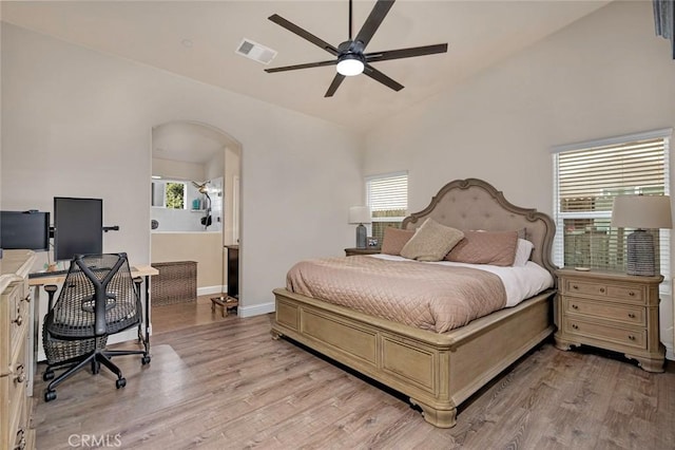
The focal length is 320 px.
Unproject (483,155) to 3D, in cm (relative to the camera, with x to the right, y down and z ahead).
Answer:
(190, -90, 420)

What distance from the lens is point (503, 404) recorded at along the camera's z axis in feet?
7.14

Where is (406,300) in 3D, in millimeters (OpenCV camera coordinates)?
(475, 519, 2219)

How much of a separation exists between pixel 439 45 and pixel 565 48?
7.19ft

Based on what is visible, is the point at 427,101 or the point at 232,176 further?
the point at 232,176

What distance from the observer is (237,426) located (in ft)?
6.38

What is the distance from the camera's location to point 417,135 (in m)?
4.95

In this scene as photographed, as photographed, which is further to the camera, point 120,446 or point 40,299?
point 40,299

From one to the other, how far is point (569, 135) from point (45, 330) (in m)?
5.02

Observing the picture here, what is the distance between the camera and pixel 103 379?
2527 millimetres

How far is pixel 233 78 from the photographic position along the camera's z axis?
154 inches

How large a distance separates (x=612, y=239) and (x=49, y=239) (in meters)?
5.25

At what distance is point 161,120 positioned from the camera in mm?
3633

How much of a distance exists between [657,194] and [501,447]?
112 inches

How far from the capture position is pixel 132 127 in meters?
3.44

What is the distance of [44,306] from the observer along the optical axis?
120 inches

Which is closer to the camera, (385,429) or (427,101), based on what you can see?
(385,429)

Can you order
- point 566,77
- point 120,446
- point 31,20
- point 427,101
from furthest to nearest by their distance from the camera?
point 427,101 > point 566,77 > point 31,20 > point 120,446

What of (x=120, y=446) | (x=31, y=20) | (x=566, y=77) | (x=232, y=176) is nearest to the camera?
(x=120, y=446)

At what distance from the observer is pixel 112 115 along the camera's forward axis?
3320mm

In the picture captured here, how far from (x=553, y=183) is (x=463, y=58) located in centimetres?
179

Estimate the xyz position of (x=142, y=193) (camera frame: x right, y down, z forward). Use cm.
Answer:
(-212, -34, 352)

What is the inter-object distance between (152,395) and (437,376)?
1972 mm
